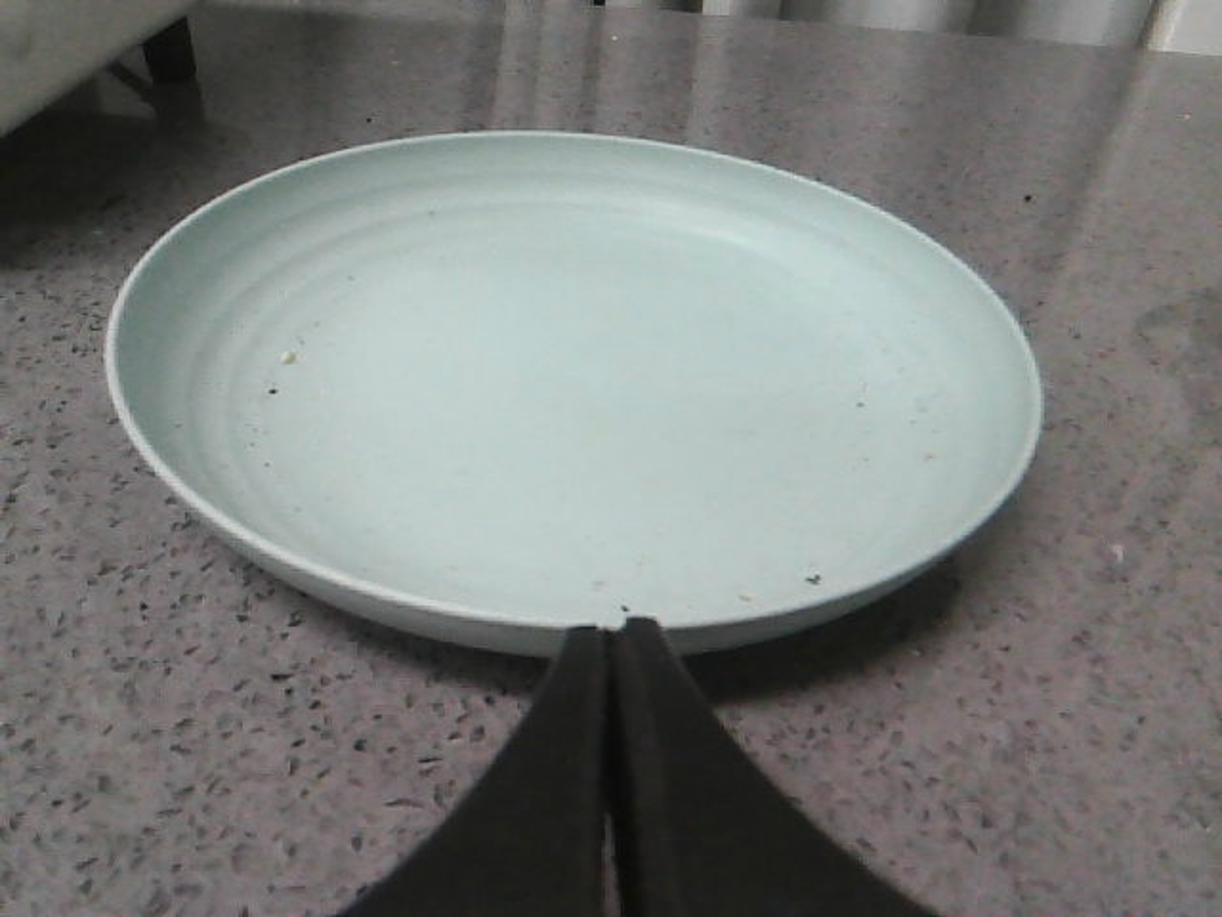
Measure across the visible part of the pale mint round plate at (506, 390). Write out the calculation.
Physical size: about 18.3 cm
Edges: (111, 392), (1039, 392)
Apparent size = 1039 - 111 = 928 px
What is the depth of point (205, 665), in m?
0.162
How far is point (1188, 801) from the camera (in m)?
0.156
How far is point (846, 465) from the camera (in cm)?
21.4
